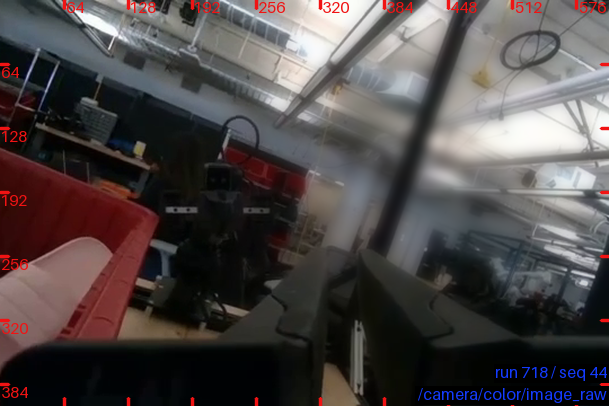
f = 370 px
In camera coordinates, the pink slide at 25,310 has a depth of 38.3 cm.
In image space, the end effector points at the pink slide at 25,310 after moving down.
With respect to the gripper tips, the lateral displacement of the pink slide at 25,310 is 31.3 cm left.
